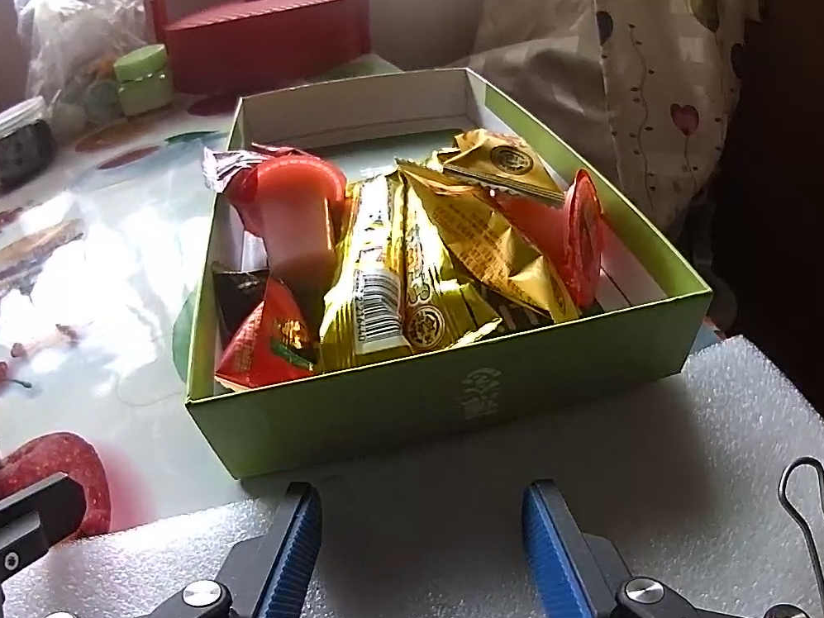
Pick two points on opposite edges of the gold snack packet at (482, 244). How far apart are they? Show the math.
Actual span: about 2.0 cm
Opposite edges: (461, 264), (508, 221)
Span in the image = sqrt((508 - 461)^2 + (264 - 221)^2) = 64 px
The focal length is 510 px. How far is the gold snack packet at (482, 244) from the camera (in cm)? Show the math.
Depth = focal length * actual span / span in the image = 510 * 2.0 / 64 = 15.9 cm
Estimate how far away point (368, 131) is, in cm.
29.5
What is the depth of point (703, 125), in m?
0.502
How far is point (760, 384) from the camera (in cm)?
14.7
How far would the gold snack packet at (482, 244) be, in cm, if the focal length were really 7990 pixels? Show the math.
Depth = focal length * actual span / span in the image = 7990 * 2.0 / 64 = 249.7 cm
